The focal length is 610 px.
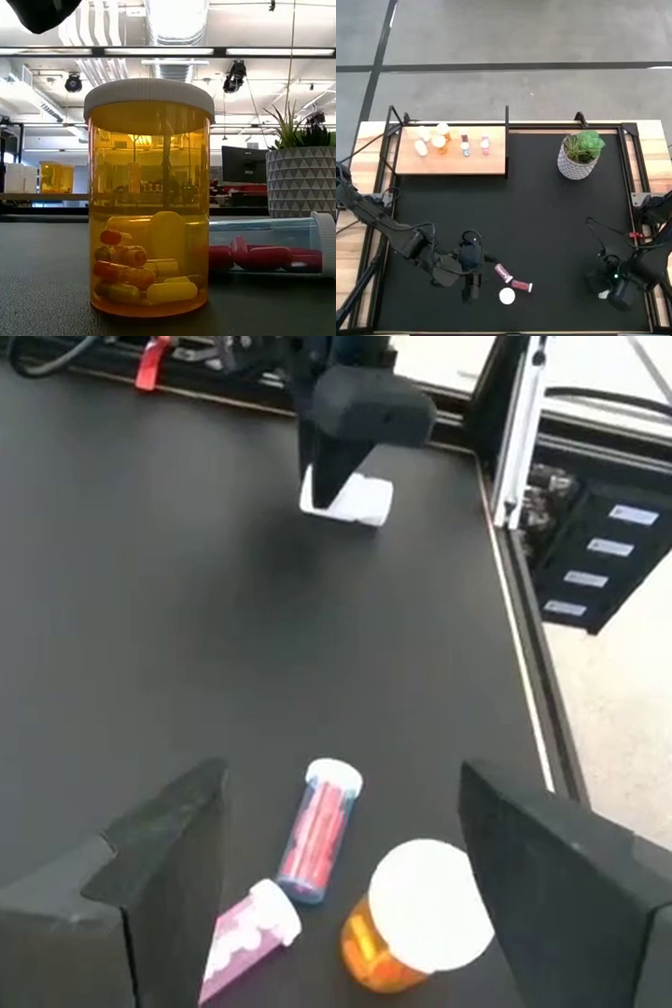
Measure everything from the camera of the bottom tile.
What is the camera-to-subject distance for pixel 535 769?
1.150ft

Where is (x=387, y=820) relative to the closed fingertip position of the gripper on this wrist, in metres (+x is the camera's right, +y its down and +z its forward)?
(0.023, 0.055, 0.197)

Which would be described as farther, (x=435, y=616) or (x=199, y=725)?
(x=435, y=616)

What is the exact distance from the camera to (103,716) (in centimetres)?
30.2

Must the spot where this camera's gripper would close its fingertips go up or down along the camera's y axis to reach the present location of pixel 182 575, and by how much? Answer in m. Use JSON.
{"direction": "up", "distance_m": 0.080}

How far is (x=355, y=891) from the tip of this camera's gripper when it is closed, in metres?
0.189

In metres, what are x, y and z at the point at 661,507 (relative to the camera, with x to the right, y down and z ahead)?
(0.305, -0.155, 0.589)

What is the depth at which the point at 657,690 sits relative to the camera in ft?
5.341

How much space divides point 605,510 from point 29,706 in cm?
53.6

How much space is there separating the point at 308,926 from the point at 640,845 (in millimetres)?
216

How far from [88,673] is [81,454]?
0.199m

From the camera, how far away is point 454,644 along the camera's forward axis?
398 millimetres

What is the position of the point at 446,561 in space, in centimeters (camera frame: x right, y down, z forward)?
(8.0, -8.1, 44.9)

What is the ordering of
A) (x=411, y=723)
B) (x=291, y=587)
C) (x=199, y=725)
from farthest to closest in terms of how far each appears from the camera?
(x=291, y=587) → (x=411, y=723) → (x=199, y=725)

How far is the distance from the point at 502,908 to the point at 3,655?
29.9 cm

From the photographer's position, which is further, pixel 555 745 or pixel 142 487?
pixel 142 487

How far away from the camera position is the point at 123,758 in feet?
0.952

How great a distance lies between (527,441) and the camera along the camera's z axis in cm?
49.2

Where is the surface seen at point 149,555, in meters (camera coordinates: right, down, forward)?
(-0.119, -0.075, 0.380)

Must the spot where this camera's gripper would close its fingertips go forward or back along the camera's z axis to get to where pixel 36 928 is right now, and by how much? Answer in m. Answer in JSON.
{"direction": "back", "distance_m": 0.070}

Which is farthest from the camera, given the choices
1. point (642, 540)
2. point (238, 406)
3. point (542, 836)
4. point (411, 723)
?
point (642, 540)

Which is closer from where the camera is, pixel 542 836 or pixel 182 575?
pixel 542 836

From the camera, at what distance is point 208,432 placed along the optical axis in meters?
0.478

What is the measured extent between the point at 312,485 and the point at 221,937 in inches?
11.44

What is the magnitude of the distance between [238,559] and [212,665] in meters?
0.092

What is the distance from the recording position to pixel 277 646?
359 millimetres

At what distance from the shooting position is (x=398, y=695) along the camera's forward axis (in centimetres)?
35.9
